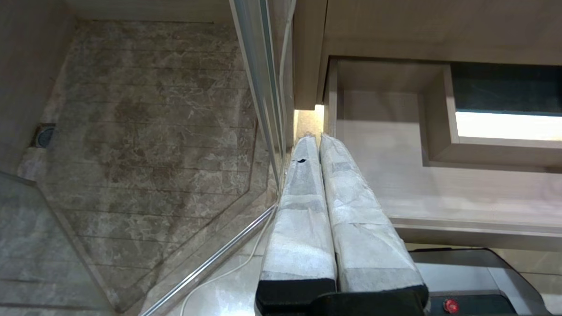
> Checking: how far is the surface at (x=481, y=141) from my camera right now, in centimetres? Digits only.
61.4
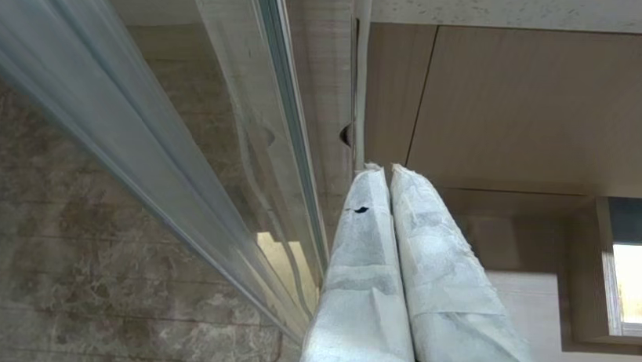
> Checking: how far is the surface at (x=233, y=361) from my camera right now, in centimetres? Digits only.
89.2
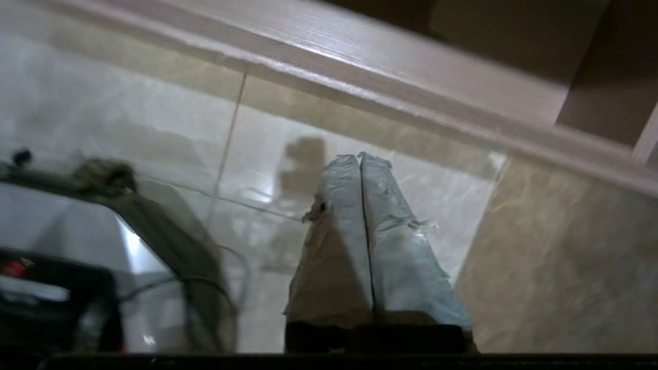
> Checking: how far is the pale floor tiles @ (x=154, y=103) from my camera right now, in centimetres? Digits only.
58.7
